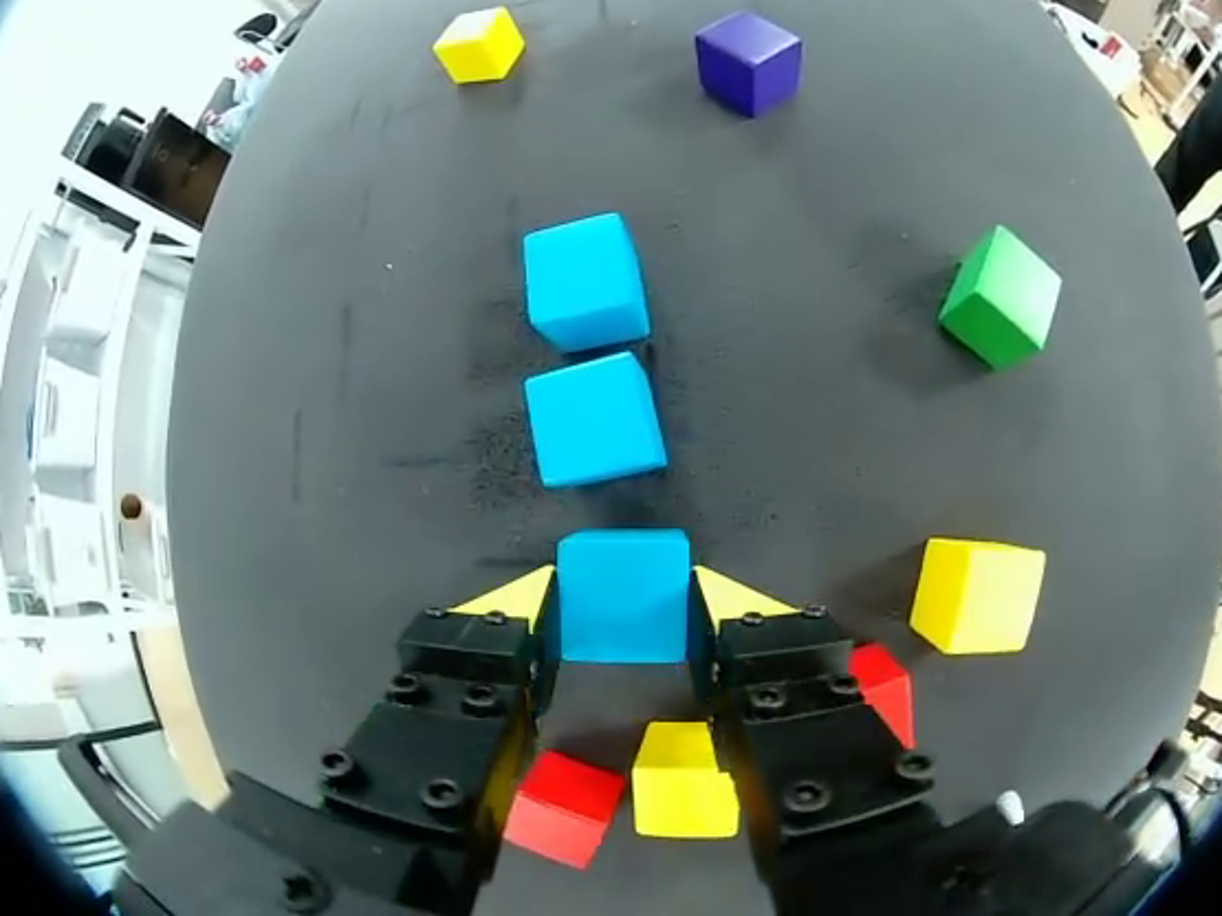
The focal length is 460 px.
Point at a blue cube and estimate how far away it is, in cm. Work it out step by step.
Pixel: (580, 265)
Edge pixels: (526, 295), (638, 273)
Apparent size = √((638 − 526)² + (295 − 273)²) = 114 px
Physical size ≈ 3.2 cm
Depth = focal length × physical size / apparent size = 460 × 3.2 / 114 = 12.9 cm
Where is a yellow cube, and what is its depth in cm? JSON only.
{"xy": [976, 602], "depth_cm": 8.8}
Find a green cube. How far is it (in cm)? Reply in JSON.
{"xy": [1000, 304], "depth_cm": 9.9}
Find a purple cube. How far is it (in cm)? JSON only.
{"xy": [749, 58], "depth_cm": 12.9}
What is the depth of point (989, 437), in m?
0.120
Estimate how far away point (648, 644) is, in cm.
9.4
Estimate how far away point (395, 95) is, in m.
0.209
